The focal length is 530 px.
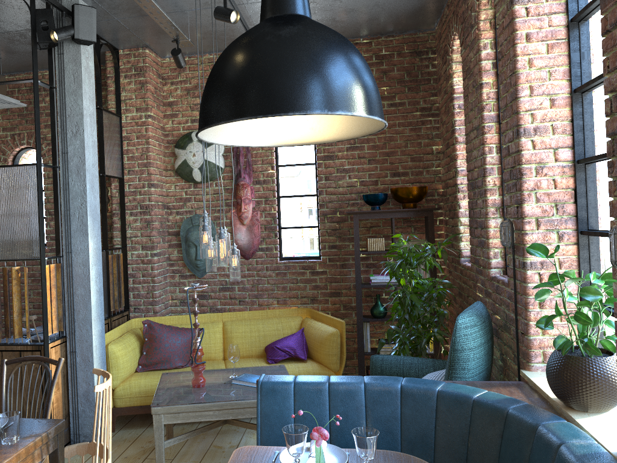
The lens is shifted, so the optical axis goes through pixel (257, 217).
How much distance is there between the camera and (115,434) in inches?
164

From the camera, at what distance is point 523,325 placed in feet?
8.75

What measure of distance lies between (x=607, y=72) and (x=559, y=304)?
1.31 m

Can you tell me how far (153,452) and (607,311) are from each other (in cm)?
302

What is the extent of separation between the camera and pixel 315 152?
17.1 feet

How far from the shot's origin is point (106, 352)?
4.21 meters

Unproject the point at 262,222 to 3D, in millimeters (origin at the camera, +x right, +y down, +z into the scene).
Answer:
(42, 49, 5215)

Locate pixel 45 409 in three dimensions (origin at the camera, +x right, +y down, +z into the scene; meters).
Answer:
(-1.15, 1.04, 2.88)

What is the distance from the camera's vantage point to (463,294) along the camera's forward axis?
414 cm

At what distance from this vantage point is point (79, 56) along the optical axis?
3.92m

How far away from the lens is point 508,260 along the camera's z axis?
114 inches

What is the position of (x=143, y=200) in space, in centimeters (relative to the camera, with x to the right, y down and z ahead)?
(-109, -16, 505)

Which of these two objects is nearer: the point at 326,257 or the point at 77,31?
the point at 77,31

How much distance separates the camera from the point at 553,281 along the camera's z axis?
218 cm

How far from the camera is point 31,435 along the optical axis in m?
2.33

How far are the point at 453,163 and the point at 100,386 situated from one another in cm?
331

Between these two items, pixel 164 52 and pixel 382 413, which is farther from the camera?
pixel 164 52

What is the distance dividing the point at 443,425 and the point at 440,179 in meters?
2.99

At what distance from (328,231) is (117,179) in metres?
2.09

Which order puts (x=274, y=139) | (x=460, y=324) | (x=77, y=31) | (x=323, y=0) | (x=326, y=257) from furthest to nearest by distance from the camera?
(x=326, y=257) > (x=323, y=0) > (x=77, y=31) > (x=460, y=324) > (x=274, y=139)

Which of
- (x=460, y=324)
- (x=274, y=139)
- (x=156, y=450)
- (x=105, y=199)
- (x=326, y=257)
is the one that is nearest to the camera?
(x=274, y=139)

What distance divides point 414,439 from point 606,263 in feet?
3.84
